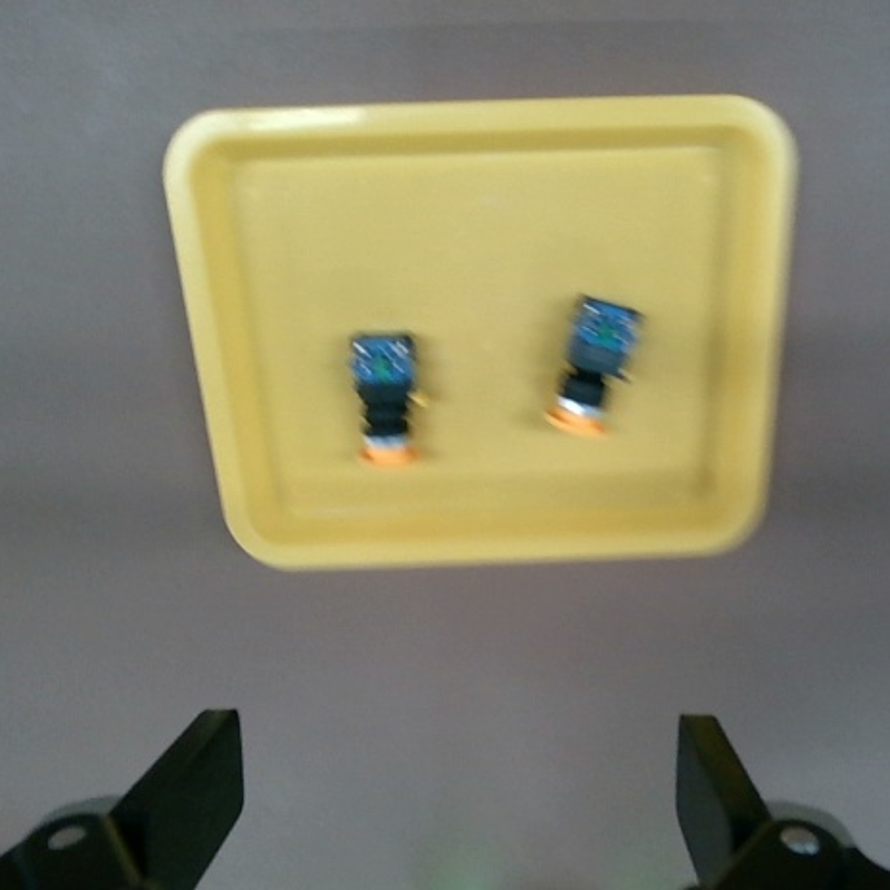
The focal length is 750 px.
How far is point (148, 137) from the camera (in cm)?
41.2
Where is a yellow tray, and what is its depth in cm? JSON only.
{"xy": [474, 231], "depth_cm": 43.4}
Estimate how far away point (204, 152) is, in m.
0.39
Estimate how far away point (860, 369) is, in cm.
46.6
